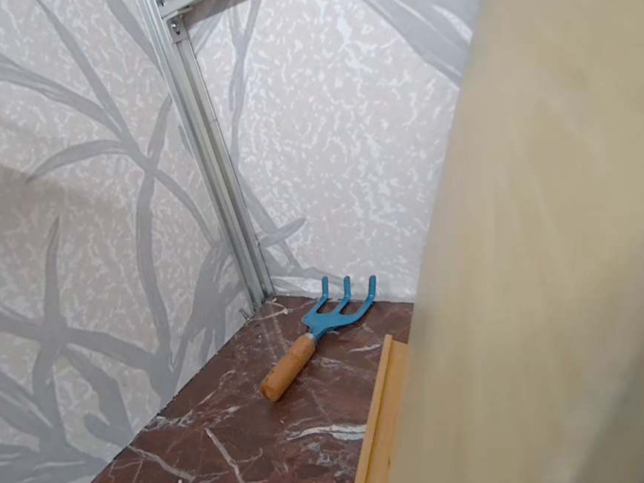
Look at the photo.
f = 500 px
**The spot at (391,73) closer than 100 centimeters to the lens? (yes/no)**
Yes.

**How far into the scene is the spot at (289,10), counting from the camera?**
54.8 centimeters.

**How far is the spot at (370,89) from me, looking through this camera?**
54.8 centimeters.

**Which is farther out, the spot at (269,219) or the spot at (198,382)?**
The spot at (269,219).

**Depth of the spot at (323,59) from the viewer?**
55.6 centimeters.

